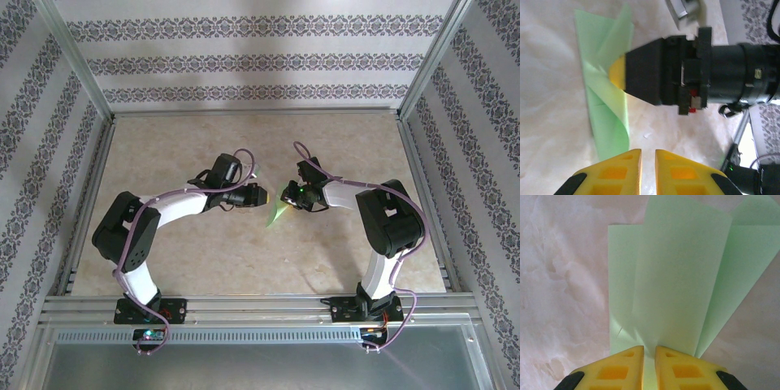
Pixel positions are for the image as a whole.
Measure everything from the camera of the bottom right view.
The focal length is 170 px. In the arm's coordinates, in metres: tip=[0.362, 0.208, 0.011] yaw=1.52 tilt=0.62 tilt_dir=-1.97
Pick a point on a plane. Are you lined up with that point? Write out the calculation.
Plane: at (680, 280)
Spot straight below the gripper: (652, 353)
Gap right in the picture: about 0.016 m
Gap up in the picture: about 0.043 m
Picture right, in the arm's axes = (cos(yaw), sin(yaw)) = (cos(1.52), sin(1.52)) = (0.051, 0.999)
Picture up, in the arm's axes = (-sin(yaw), cos(yaw)) = (-0.999, 0.051)
Move = gap right * picture right + gap up * picture up = 0.016 * (0.051, 0.999) + 0.043 * (-0.999, 0.051) = (-0.042, 0.018) m
Target = tip + move = (0.362, 0.208) + (-0.042, 0.018) = (0.320, 0.226) m
Distance to move = sqrt((-0.042)^2 + 0.018^2) = 0.046 m
Lined up (within 0.02 m)? 0.046 >= 0.02, so no
